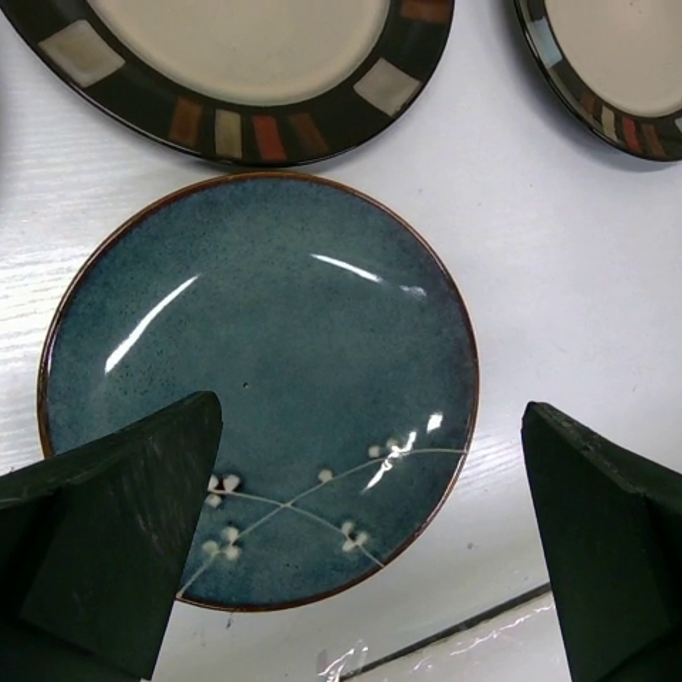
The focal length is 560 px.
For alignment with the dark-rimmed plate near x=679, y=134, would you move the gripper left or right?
right

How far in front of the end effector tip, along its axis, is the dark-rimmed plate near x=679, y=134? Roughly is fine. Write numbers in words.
twenty-seven centimetres

